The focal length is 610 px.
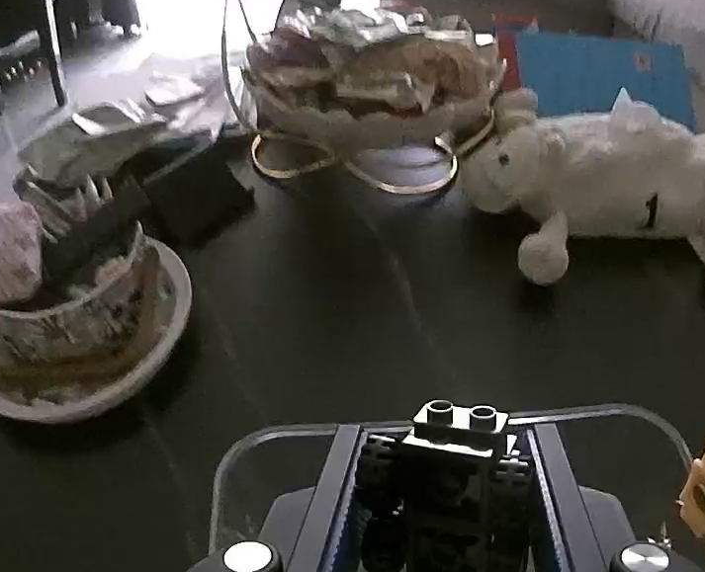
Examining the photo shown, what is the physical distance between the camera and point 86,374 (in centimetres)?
42.2

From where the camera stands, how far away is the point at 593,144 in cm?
52.5

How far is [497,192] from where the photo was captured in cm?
55.6

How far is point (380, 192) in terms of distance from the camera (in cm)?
63.0

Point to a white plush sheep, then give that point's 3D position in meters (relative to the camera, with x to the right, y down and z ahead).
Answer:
(602, 184), at (0.230, -0.096, 0.527)

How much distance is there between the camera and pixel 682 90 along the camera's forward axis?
0.650 meters

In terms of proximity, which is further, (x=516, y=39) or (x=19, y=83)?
(x=19, y=83)

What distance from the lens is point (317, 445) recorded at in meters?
0.304

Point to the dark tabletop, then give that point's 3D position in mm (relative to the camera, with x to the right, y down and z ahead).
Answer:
(345, 292), at (-6, 6, 515)

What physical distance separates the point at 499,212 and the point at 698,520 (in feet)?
1.579

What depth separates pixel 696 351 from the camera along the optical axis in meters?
0.448

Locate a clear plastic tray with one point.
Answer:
(246, 460)

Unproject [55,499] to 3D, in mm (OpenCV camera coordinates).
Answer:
(-208, 143, 366)

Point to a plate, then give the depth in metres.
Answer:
(52, 409), 0.398 metres

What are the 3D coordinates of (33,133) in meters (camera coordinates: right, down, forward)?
(-1.026, -0.470, 1.705)

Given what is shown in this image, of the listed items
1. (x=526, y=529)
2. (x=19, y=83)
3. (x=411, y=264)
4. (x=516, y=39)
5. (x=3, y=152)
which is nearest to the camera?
(x=526, y=529)

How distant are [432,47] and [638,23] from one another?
121.0 cm

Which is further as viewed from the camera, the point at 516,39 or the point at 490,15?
the point at 490,15

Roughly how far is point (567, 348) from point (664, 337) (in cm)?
9.2

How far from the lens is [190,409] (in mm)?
425

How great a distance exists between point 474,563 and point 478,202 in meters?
0.506

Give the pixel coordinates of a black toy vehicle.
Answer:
(459,515)
